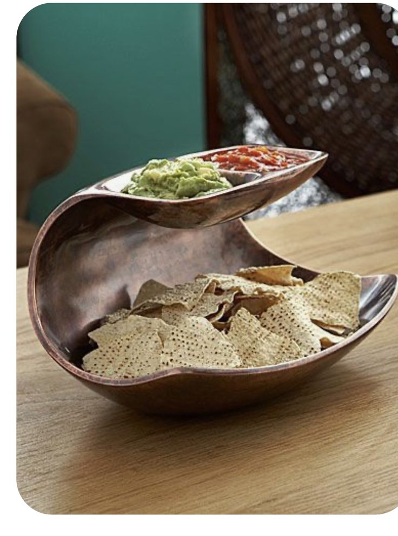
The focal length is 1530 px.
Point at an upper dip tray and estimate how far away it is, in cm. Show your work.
Position in the image: (218, 201)
Endpoints: (66, 201), (324, 162)
Apparent size = sqrt((324 - 66)^2 + (201 - 162)^2) = 261 px
True size: about 22.8 cm
Distance = focal length * true size / apparent size = 1530 * 22.8 / 261 = 133.7 cm
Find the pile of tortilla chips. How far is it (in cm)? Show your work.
Position in the image: (225, 323)
Endpoints: (83, 360), (357, 299)
Apparent size = sqrt((357 - 83)^2 + (360 - 299)^2) = 281 px
True size: about 25.7 cm
Distance = focal length * true size / apparent size = 1530 * 25.7 / 281 = 139.9 cm
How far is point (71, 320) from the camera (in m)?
1.44
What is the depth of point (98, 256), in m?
1.50
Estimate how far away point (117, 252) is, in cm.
151.9
